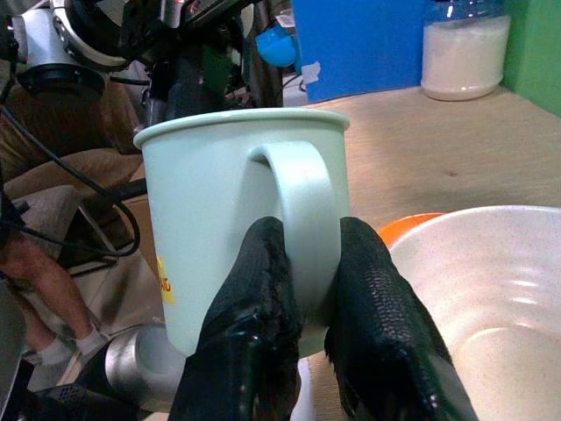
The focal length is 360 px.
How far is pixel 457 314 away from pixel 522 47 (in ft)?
1.428

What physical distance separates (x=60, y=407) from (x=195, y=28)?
1.075 feet

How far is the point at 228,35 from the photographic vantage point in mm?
216

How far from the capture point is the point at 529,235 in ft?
0.678

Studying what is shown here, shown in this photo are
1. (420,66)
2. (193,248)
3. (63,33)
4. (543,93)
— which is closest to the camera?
(193,248)

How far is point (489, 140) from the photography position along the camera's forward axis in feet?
1.364

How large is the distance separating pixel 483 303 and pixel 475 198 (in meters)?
0.151

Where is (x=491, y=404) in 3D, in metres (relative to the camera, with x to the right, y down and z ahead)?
(0.107, 0.099, 0.180)

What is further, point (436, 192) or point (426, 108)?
point (426, 108)

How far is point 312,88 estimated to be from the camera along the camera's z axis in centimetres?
64.2

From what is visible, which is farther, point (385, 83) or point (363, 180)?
point (385, 83)

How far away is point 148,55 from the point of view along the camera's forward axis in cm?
23.7

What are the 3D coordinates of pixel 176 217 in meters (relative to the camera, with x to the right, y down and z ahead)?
(-0.034, 0.003, 0.117)

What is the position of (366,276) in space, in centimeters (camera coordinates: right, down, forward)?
(1.6, 1.2, 6.6)

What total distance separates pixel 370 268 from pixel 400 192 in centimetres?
32.5

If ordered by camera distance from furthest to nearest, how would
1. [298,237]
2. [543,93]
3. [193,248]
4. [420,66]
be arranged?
[420,66], [543,93], [193,248], [298,237]

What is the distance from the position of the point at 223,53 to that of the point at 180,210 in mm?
144

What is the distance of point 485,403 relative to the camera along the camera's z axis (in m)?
0.182

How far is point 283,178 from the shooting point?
0.249 ft

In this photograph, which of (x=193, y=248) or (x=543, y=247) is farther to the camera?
(x=543, y=247)

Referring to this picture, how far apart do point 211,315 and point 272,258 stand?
15mm

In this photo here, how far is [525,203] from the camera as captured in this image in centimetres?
31.7

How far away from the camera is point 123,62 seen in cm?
28.4
